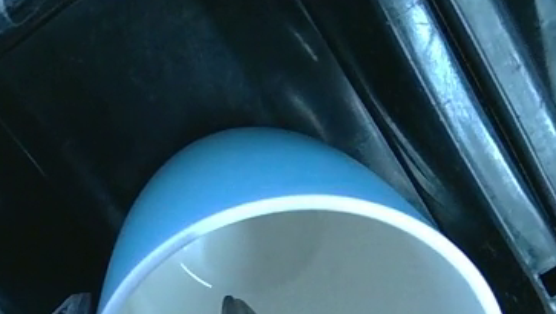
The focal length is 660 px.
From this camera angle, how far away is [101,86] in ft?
0.675

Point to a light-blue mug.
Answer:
(221, 187)

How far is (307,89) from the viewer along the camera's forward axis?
0.707 feet

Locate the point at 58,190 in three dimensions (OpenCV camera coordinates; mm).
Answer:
(-72, 11, 208)

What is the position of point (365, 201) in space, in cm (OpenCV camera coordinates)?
(1.4, 0.8, 11.8)

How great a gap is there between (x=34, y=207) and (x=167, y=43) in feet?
0.212

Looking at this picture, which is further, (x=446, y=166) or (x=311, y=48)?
(x=311, y=48)

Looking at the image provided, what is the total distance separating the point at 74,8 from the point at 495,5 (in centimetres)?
12.0

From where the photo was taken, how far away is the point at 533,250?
0.154m

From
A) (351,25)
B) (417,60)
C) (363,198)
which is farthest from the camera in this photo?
(351,25)

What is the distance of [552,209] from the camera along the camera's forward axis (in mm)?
152

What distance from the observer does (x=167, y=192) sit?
0.502 ft

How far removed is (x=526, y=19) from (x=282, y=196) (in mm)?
135

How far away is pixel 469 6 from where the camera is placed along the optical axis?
0.138m

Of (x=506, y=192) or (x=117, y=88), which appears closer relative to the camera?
(x=506, y=192)

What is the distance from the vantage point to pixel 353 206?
11.6 cm

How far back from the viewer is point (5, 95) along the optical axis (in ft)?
0.661
